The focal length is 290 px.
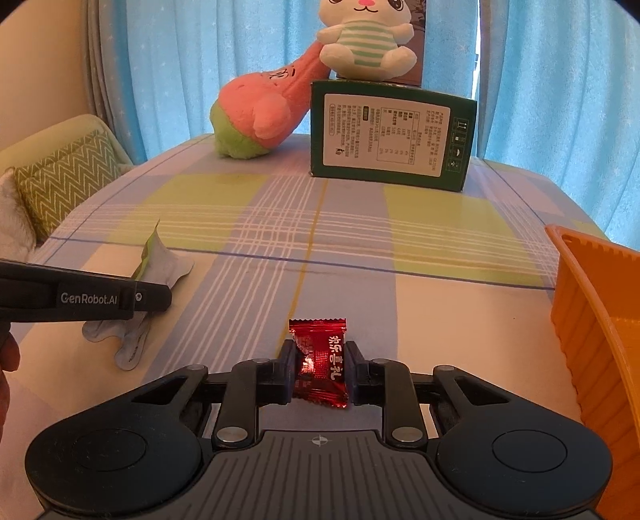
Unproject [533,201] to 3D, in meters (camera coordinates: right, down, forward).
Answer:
(0.335, -0.119, 0.369)

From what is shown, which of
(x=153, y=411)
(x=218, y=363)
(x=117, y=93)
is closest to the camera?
(x=153, y=411)

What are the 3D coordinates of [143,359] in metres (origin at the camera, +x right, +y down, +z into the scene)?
(-0.113, 0.053, 0.166)

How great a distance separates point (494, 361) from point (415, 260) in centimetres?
11.0

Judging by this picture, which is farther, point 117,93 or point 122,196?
point 117,93

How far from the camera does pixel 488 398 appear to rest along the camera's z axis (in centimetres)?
6.8

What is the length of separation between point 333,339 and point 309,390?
0.092 feet

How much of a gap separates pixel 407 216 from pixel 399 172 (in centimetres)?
8.8

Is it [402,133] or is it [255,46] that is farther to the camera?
[255,46]

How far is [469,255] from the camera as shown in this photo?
0.829ft

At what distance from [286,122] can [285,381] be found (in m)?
0.379

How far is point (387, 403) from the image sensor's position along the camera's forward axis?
0.229 feet

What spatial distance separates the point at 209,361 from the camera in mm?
169

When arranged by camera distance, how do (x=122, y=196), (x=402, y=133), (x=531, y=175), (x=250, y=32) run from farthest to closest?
(x=250, y=32) > (x=531, y=175) > (x=122, y=196) > (x=402, y=133)

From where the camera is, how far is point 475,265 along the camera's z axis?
24.1 cm

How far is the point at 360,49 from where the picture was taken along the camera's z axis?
0.937ft

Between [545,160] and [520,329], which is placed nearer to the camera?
[520,329]

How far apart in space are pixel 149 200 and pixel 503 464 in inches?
16.22

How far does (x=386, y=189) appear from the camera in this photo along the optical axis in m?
0.353

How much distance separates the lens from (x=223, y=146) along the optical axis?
0.425 metres

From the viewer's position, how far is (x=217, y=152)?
0.452 meters

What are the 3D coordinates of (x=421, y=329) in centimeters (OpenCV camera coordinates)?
(6.8, 3.5, 19.0)

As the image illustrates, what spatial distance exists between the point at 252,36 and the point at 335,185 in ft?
1.915
